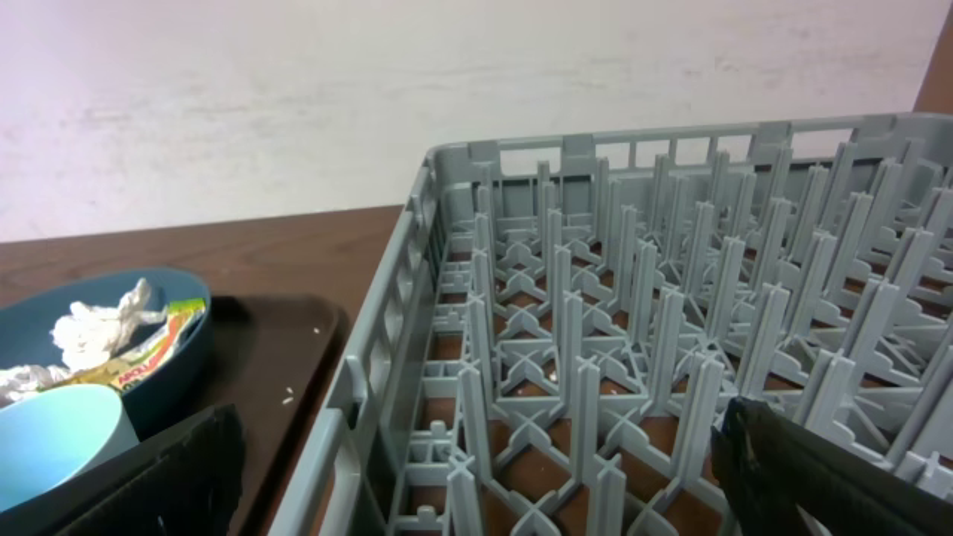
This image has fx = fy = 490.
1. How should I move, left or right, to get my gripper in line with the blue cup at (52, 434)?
left
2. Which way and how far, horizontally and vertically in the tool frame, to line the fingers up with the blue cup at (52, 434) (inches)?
left: 8.2 in and down: 4.0 in
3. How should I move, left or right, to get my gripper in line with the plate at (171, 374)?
left
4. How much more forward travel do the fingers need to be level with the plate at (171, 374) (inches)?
7.1 in
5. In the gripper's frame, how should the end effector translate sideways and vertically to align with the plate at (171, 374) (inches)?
left: 7.7 in and down: 4.8 in
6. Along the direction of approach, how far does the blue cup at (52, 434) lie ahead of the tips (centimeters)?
10.7 cm
